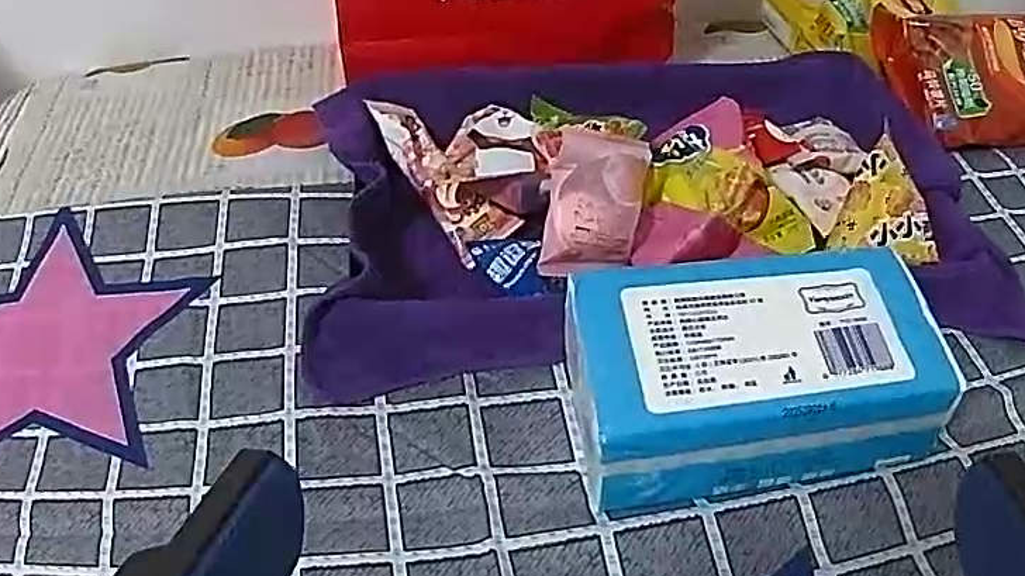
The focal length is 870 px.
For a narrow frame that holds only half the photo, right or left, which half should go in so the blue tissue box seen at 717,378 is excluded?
left

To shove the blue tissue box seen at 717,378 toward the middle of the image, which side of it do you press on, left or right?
right

